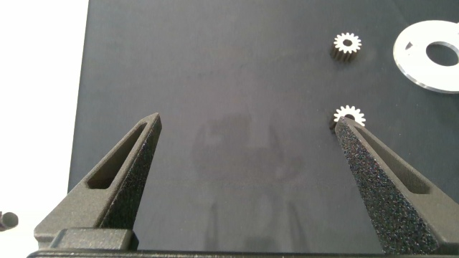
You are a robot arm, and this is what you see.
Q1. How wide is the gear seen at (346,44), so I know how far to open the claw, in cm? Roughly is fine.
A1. Around 4 centimeters across.

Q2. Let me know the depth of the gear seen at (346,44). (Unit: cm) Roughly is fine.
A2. The gear seen at (346,44) sits about 38 centimeters away.

